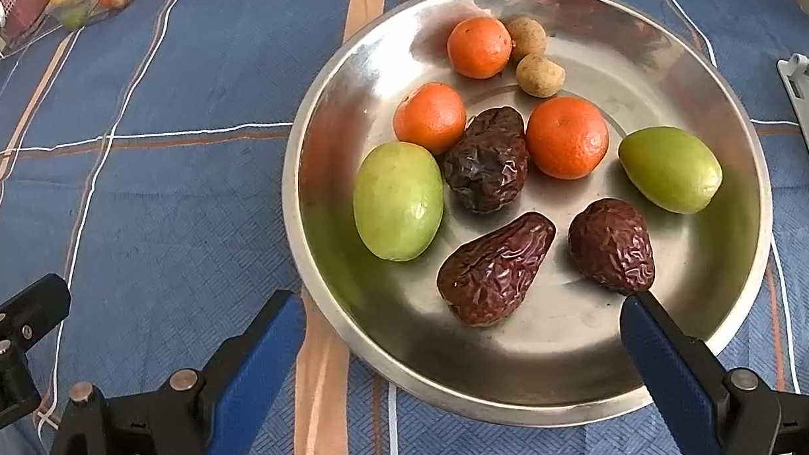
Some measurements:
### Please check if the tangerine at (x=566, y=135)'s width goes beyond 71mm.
No.

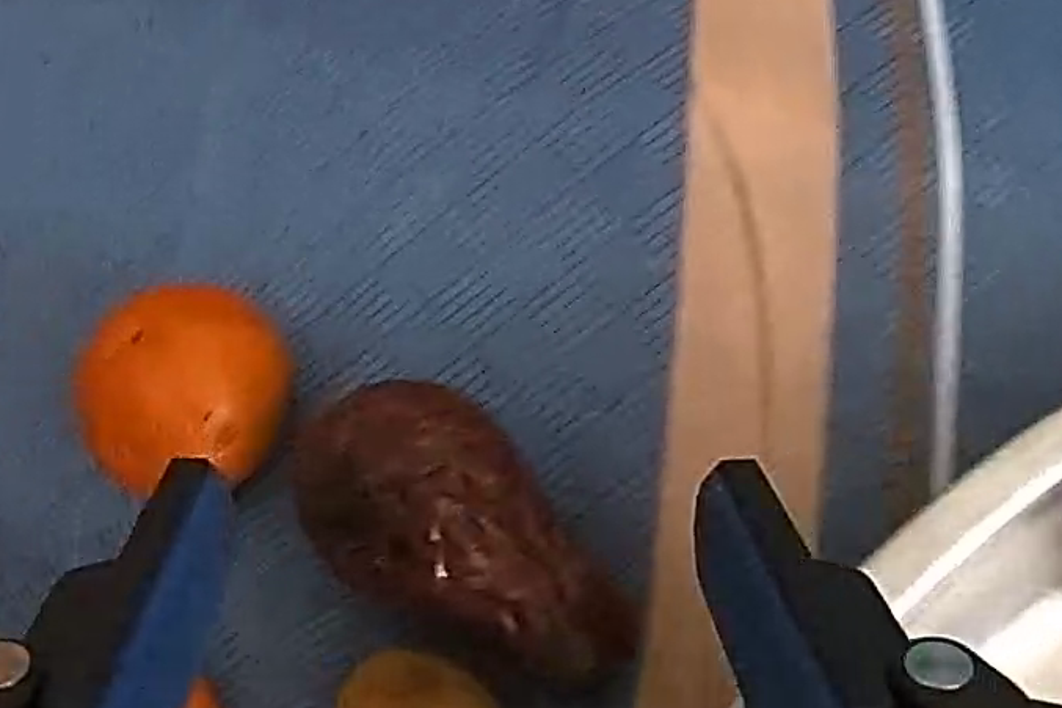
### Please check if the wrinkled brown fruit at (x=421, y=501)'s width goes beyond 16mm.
Yes.

